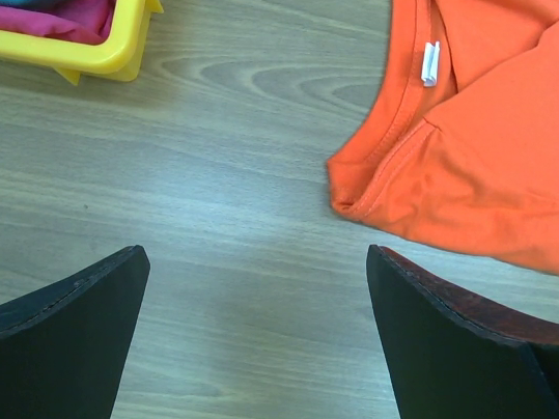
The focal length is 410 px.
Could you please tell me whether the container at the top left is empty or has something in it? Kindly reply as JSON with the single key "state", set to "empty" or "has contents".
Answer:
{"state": "has contents"}
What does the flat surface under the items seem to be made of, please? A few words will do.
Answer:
Wood or wood-look material
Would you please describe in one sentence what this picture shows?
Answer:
A gripper's two dark jaws are over a grayish wood-grain surface, with an orange piece of fabric bearing a small white tag at the upper right and part of a yellow container holding pink and blue cloth at the upper left.
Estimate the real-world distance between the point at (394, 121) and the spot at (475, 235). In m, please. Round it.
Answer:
0.09m
